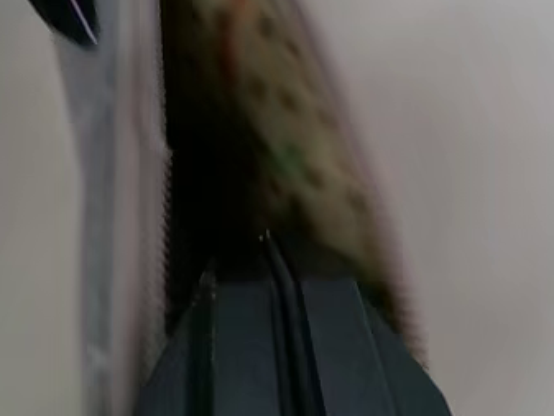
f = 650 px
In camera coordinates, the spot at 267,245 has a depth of 3 inches.
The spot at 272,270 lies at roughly 3 inches from the camera.
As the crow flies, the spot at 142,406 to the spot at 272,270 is 1 inch.
